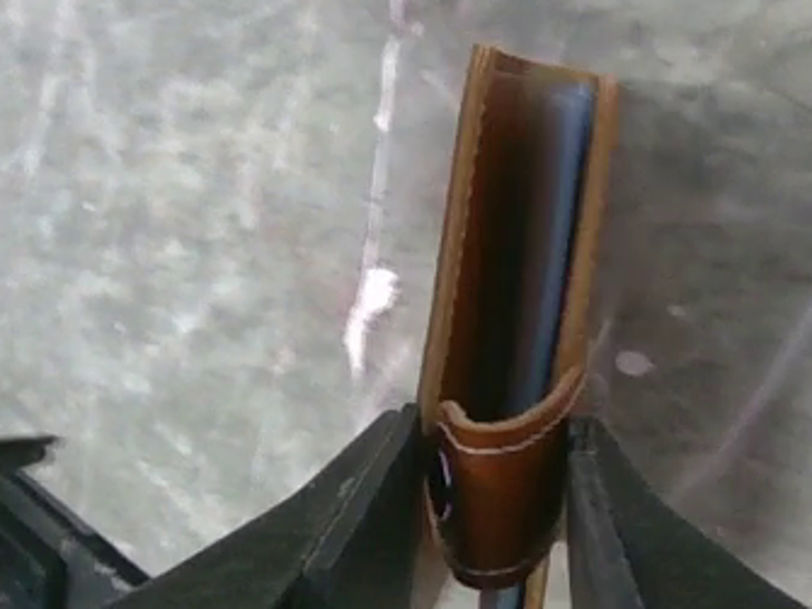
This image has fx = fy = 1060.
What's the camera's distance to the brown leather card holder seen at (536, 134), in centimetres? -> The brown leather card holder seen at (536, 134) appears at a camera distance of 15cm.
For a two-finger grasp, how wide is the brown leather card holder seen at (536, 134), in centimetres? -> The width of the brown leather card holder seen at (536, 134) is 2cm.
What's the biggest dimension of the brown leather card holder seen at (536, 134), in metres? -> The span of the brown leather card holder seen at (536, 134) along its longest direction is 0.08m.
